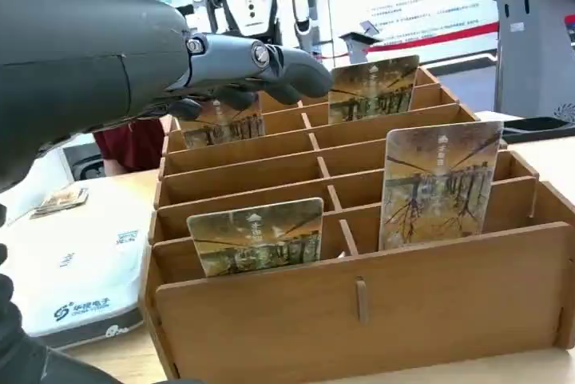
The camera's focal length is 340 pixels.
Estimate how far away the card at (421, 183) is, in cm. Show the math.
Physical size ~ 5.1 cm
Edges: (384, 181), (490, 189)
Apparent size = sqrt((490 - 384)**2 + (189 - 181)**2) = 106 px
Distance from the camera = focal length * physical size / apparent size = 340 * 5.1 / 106 = 16.4 cm
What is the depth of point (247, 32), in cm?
181.5
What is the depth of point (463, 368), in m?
0.165
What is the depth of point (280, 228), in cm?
13.7
